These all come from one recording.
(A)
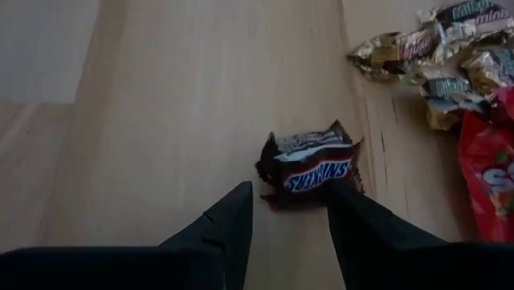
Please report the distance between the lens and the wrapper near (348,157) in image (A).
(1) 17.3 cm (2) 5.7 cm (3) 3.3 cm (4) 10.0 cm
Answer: (4)
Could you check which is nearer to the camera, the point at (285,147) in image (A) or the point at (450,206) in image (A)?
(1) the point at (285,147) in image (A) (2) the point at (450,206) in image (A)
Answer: (1)
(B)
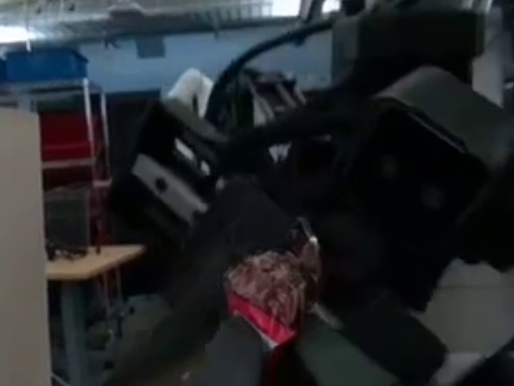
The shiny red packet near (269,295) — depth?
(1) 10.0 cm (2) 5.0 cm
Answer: (1)
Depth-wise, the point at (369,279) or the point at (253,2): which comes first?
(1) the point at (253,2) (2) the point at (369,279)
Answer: (2)
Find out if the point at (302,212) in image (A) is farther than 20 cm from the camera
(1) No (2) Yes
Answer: (1)
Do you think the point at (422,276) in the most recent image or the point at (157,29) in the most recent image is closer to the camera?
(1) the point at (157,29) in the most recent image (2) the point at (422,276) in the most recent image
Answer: (2)
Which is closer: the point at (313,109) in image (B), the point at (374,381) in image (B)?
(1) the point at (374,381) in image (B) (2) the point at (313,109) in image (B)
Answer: (1)
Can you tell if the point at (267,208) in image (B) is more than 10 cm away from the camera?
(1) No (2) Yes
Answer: (2)
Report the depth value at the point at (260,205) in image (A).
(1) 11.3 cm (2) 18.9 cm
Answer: (1)
